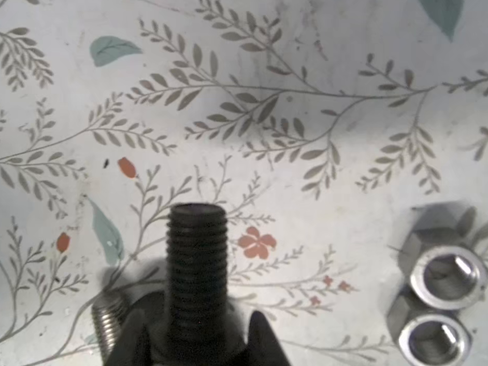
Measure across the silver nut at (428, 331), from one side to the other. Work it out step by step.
Actual size ≈ 2.2 cm
Opposite edges: (410, 363), (440, 311)
Size in pixels = √((440 − 410)² + (363 − 311)²) = 60 px
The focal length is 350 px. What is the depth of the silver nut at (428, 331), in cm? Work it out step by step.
Distance from the camera = focal length × actual size / size in pixels = 350 × 2.2 / 60 = 12.8 cm
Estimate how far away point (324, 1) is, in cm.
12.9
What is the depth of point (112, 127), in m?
0.154
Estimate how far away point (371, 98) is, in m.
0.130
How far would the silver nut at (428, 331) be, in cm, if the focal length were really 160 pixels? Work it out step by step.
Distance from the camera = focal length × actual size / size in pixels = 160 × 2.2 / 60 = 5.9 cm
